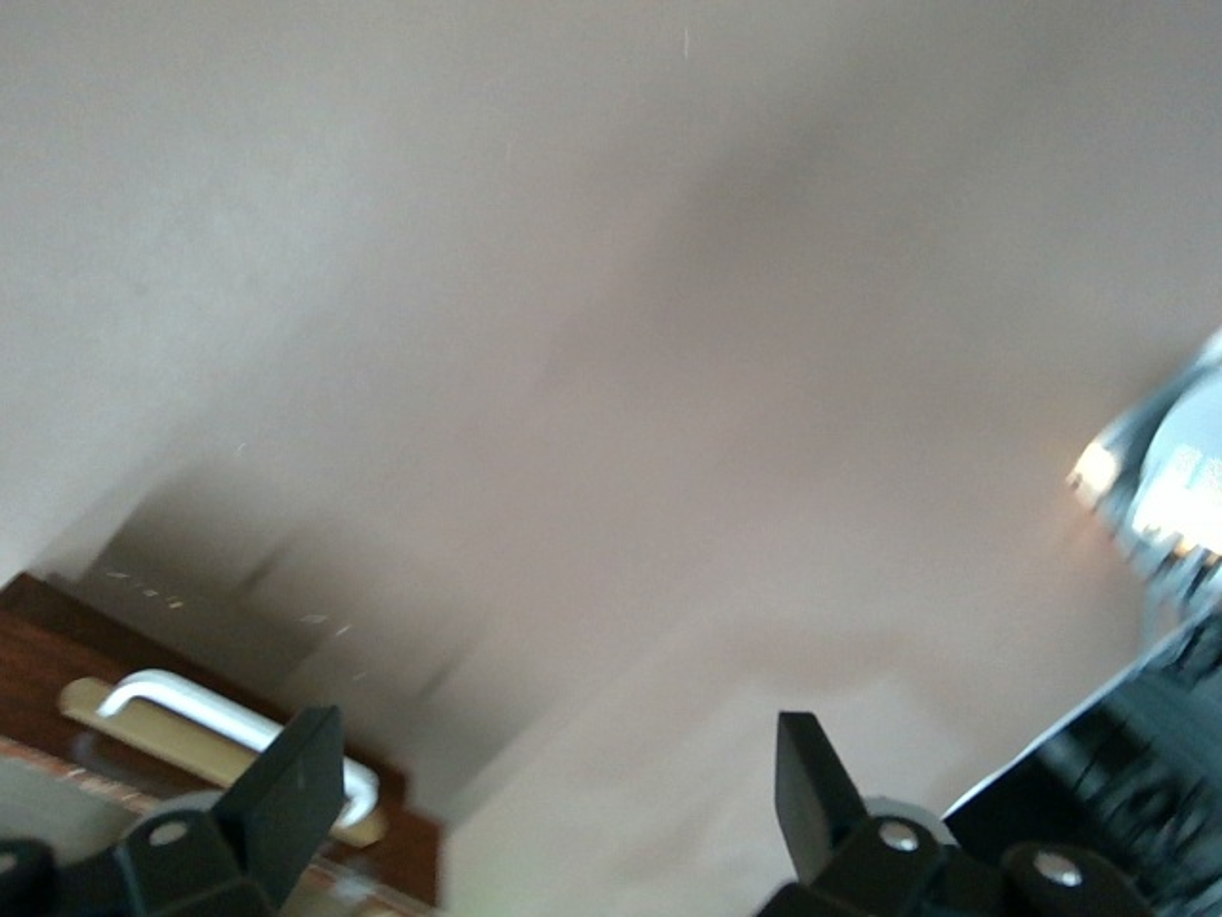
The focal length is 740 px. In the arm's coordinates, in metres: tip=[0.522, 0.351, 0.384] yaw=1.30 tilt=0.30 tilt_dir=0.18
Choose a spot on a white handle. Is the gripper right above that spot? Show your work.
White handle: pixel (230, 725)
Going straight down, the gripper lands at: (521, 342)
Gap right in the image ~ -0.182 m
Gap up in the image ~ -0.182 m
Image right, in the arm's axes = (cos(yaw), sin(yaw)) = (cos(1.30), sin(1.30)) = (0.267, 0.964)
Image up, in the arm's axes = (-sin(yaw), cos(yaw)) = (-0.964, 0.267)
Move = gap right * image right + gap up * image up = -0.182 * (0.267, 0.964) + (-0.182) * (-0.964, 0.267) = (0.127, -0.224) m
Target = tip + move = (0.522, 0.351) + (0.127, -0.224) = (0.649, 0.127) m
Distance to move = sqrt(0.127**2 + (-0.224)**2) = 0.257 m
Lined up (within 0.02 m)? 0.257 >= 0.02, so no
